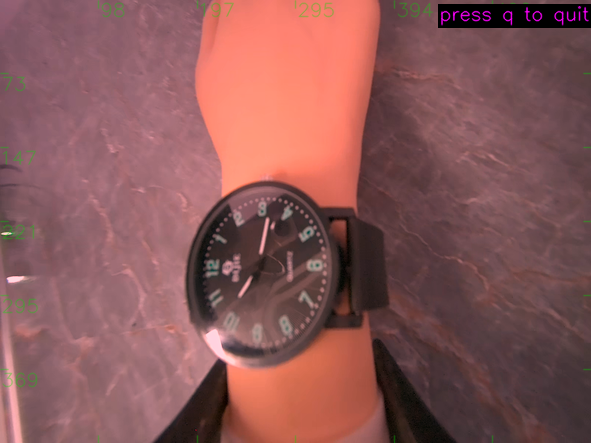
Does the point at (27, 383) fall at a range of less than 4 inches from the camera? No
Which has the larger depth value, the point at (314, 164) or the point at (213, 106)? The point at (213, 106)
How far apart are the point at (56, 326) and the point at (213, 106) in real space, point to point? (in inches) Approximately 8.5 inches
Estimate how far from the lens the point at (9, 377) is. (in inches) Approximately 8.4 inches
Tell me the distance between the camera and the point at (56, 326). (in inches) Approximately 7.8 inches
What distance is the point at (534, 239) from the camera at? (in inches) Approximately 3.7 inches
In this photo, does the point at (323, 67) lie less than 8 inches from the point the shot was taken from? Yes
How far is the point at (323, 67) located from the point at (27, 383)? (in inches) Approximately 11.9 inches
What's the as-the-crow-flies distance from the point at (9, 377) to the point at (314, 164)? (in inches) Approximately 12.1 inches
